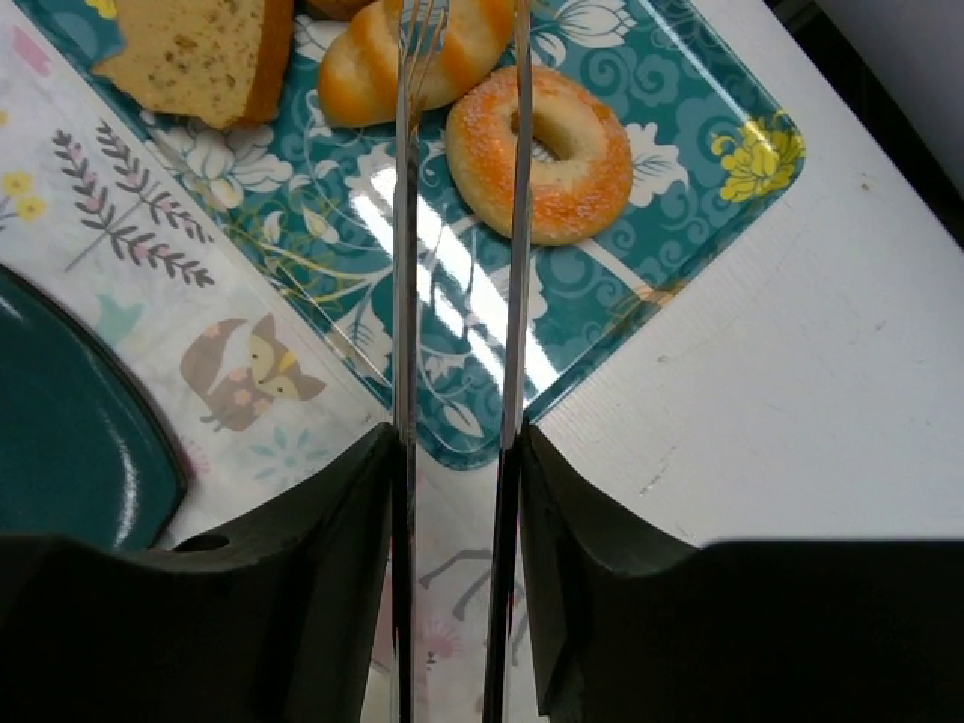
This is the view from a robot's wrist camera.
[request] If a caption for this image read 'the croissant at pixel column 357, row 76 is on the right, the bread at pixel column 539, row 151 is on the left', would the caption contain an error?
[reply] Yes
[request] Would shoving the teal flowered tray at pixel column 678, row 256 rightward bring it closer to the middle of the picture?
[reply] No
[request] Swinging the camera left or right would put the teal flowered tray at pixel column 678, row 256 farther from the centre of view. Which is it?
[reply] Left
